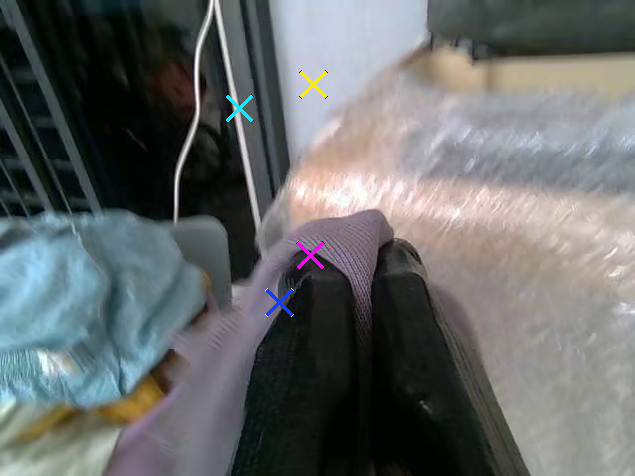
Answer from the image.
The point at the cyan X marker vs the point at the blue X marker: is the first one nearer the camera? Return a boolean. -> False
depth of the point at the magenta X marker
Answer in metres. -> Around 0.083 m
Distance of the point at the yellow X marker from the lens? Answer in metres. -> Around 0.775 m
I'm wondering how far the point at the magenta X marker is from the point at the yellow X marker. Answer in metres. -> Around 0.752 m
